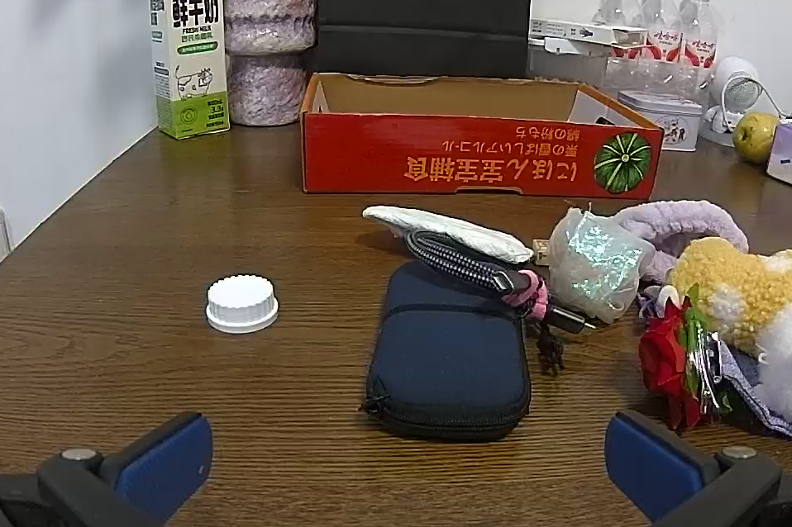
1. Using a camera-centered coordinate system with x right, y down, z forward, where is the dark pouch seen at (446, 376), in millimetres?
(16, 48, 263)
